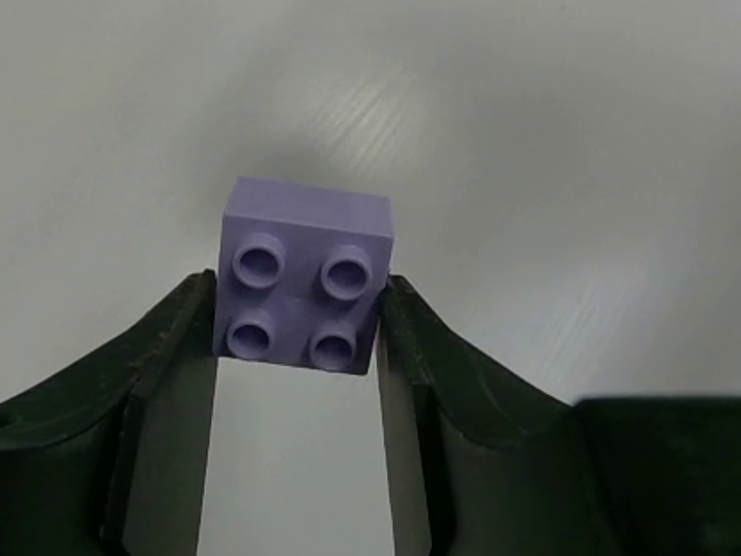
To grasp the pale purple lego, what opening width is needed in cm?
3.0
